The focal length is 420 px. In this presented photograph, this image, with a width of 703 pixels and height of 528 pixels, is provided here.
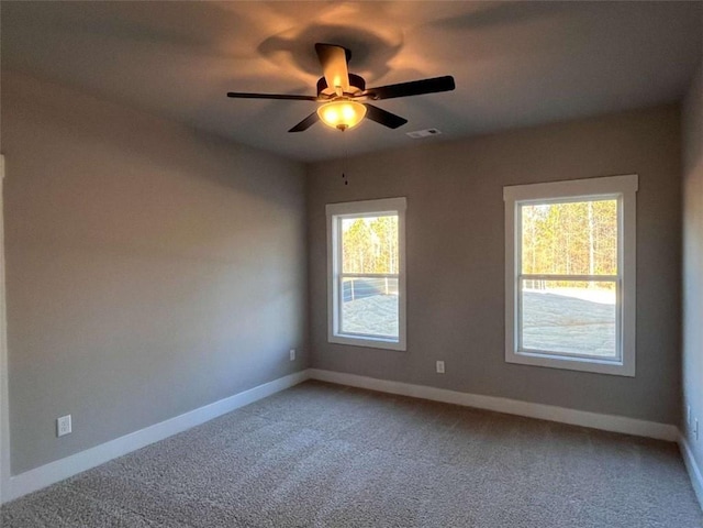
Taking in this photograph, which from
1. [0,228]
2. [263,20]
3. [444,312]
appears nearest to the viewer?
[263,20]

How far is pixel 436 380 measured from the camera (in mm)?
4477

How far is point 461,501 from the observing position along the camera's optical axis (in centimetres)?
261

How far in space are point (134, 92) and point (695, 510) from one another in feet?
15.0

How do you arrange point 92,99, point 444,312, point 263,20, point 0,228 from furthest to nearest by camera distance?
1. point 444,312
2. point 92,99
3. point 0,228
4. point 263,20

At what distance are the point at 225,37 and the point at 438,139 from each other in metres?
2.54

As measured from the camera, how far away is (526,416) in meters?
3.96

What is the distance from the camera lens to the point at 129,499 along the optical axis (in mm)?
2635

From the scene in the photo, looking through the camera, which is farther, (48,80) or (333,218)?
(333,218)

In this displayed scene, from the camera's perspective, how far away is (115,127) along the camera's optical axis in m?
3.26

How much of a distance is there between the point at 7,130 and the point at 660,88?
4.48 meters

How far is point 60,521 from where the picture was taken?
7.92 ft

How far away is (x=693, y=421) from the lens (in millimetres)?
2881

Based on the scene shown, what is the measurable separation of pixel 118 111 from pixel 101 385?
2.11 metres

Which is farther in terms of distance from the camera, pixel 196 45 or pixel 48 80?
pixel 48 80

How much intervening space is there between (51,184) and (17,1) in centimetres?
124

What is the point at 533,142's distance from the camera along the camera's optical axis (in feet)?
12.9

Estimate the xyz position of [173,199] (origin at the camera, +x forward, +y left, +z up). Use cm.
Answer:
(369, 157, 57)

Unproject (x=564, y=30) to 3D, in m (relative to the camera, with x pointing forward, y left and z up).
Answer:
(2.26, -1.15, 1.26)

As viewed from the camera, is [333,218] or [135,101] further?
[333,218]

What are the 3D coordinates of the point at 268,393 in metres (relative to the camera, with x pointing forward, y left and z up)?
(4.64, 0.92, -1.43)

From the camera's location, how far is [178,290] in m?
3.73

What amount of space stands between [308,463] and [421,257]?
2380 mm
